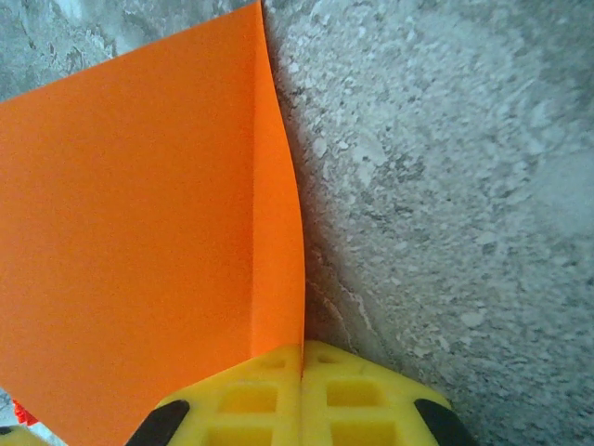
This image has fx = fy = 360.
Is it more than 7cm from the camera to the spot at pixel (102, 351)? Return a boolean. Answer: true
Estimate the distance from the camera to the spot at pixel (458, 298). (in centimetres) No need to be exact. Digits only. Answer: 7
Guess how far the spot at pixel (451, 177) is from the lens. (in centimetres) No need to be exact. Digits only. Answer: 6
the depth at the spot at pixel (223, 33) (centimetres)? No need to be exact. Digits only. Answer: 9
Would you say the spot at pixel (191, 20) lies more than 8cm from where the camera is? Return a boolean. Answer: true
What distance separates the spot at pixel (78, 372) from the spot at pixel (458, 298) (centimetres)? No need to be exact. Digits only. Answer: 12
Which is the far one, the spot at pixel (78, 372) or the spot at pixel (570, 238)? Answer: spot at pixel (78, 372)
